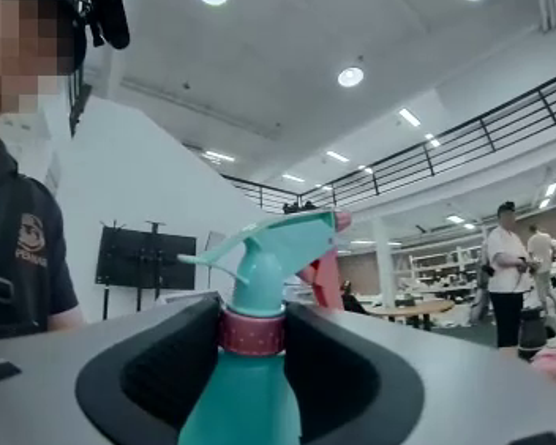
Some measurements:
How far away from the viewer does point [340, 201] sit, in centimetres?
591.8 centimetres

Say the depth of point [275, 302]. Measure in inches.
3.9 inches

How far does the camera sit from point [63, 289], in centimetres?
35.1 centimetres

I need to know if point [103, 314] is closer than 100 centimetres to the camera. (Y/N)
N

